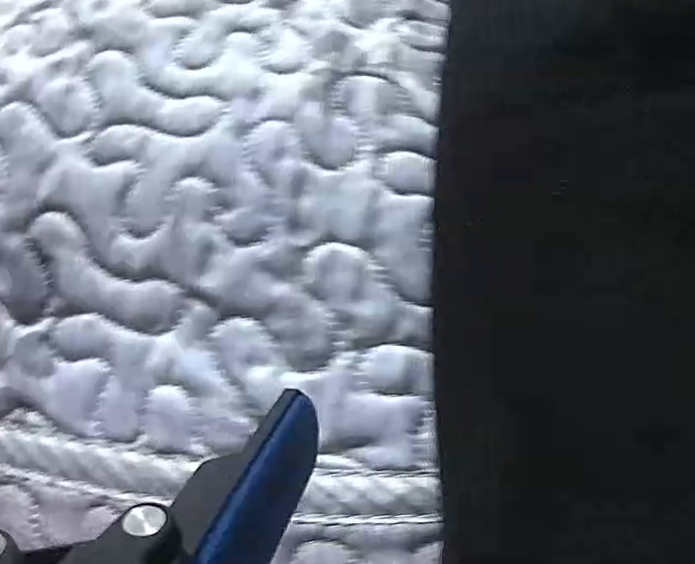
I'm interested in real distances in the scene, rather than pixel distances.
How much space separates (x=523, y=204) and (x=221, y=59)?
12.3 cm

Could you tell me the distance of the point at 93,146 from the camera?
0.656ft

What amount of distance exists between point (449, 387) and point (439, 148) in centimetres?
8.1

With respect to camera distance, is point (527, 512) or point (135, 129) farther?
point (135, 129)

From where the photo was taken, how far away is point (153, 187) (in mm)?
196

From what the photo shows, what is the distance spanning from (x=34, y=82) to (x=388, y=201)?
5.76 inches

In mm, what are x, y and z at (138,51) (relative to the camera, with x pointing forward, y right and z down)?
(214, -84, -83)

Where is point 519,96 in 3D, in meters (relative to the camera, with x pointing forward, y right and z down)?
(0.191, 0.055, -0.062)

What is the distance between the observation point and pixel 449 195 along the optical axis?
191 mm

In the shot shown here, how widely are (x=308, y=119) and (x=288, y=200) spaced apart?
3.1 cm

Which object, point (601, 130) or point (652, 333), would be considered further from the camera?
point (601, 130)

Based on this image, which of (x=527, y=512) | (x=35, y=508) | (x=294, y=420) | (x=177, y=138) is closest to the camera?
(x=294, y=420)

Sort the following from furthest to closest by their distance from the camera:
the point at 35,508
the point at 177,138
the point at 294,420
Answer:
the point at 177,138 → the point at 35,508 → the point at 294,420

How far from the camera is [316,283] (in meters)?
0.191

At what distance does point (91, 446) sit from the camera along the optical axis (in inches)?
6.87

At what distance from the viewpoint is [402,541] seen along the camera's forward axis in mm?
168

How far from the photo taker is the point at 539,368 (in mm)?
156

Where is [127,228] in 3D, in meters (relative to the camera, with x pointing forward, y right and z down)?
(0.193, -0.074, -0.016)

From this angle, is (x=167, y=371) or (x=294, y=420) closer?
(x=294, y=420)

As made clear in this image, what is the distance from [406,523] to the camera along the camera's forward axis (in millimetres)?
170

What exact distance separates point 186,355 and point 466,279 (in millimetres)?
89

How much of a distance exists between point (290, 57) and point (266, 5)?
0.030 meters

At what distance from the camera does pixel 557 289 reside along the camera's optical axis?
0.164m
